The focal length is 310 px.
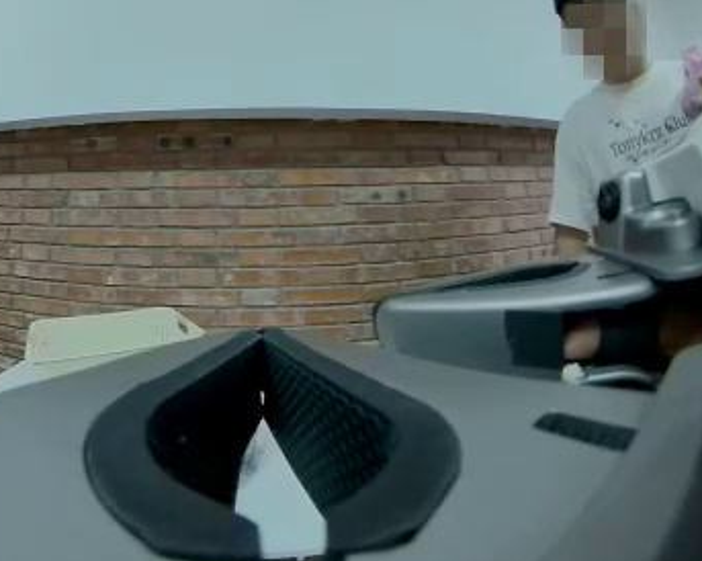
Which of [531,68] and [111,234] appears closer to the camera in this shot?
[111,234]

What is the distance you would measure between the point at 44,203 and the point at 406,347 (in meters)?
1.098

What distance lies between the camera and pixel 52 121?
0.513 m

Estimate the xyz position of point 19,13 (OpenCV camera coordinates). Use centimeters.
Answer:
(-98.2, -76.4, 33.6)

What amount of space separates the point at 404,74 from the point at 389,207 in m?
0.393

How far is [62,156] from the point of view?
24.40 inches

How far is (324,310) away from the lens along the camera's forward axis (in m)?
0.945

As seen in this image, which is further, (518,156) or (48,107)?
(518,156)

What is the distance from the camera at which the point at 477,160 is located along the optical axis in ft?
3.351

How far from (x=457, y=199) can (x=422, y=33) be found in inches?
20.88

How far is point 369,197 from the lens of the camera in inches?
36.43

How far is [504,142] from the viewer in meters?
1.046

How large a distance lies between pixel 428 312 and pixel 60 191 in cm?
106.8

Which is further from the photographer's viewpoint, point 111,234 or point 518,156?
point 518,156

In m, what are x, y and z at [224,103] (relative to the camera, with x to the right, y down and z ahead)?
(-0.298, -0.428, 0.621)

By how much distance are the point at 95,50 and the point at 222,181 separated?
0.539 m

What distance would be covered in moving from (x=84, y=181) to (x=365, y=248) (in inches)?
35.13

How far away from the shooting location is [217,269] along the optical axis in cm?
83.4

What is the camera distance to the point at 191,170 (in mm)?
757

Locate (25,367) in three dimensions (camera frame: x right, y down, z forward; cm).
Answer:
(-78.7, 29.8, 53.6)

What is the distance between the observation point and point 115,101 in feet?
1.749
